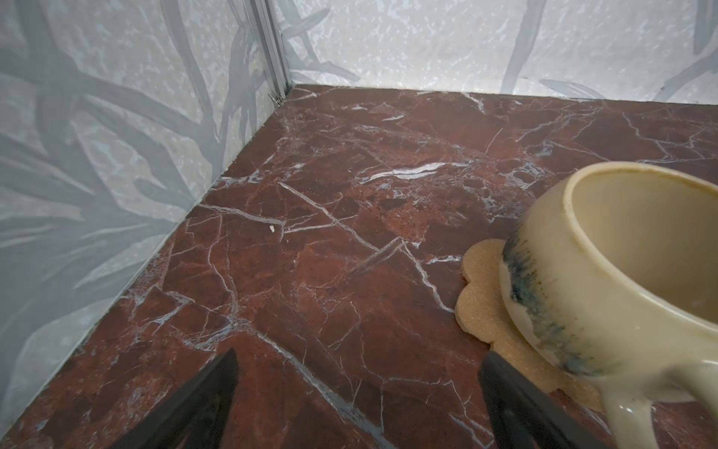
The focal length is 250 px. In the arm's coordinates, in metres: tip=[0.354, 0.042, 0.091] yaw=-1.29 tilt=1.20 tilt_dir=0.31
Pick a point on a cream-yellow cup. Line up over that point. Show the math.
Cream-yellow cup: at (609, 270)
Spot straight below the gripper: (365, 407)
Error right in the image ≈ 0.098 m
Error up in the image ≈ 0.026 m
Image right, in the arm's axes = (cos(yaw), sin(yaw)) = (cos(-1.29), sin(-1.29)) = (0.277, -0.961)
Image up, in the arm's axes = (-sin(yaw), cos(yaw)) = (0.961, 0.277)
Move = error right × image right + error up × image up = 0.098 × (0.277, -0.961) + 0.026 × (0.961, 0.277) = (0.052, -0.087) m
Goal = tip + move = (0.354, 0.042) + (0.052, -0.087) = (0.406, -0.045) m
Length of the move = √(0.052² + (-0.087)²) = 0.101 m
Already lined up (within 0.02 m)? 0.101 ≥ 0.02, so no
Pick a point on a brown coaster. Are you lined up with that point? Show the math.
Brown coaster: at (482, 315)
Spot straight below the gripper: (365, 407)
Error right in the image ≈ 0.083 m
Error up in the image ≈ 0.047 m
Image right, in the arm's axes = (cos(yaw), sin(yaw)) = (cos(-1.29), sin(-1.29)) = (0.277, -0.961)
Image up, in the arm's axes = (-sin(yaw), cos(yaw)) = (0.961, 0.277)
Move = error right × image right + error up × image up = 0.083 × (0.277, -0.961) + 0.047 × (0.961, 0.277) = (0.068, -0.067) m
Goal = tip + move = (0.354, 0.042) + (0.068, -0.067) = (0.422, -0.025) m
Length of the move = √(0.068² + (-0.067)²) = 0.095 m
Lined up (within 0.02 m)? 0.095 ≥ 0.02, so no
